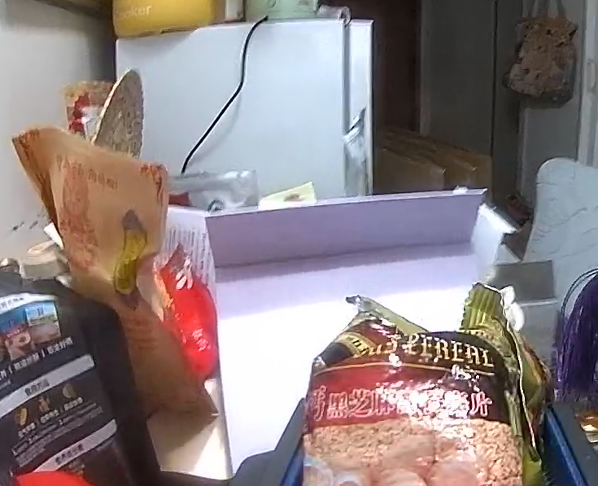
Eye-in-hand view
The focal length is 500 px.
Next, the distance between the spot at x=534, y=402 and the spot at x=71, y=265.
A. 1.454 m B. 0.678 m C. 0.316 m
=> C
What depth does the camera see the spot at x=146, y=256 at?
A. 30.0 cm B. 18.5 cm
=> A
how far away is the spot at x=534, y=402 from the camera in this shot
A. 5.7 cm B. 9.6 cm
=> B
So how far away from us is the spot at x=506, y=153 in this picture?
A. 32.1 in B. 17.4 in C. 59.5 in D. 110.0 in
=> D
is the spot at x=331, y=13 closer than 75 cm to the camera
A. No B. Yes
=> A
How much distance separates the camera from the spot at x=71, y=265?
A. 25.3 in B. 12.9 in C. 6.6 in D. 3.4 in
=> B
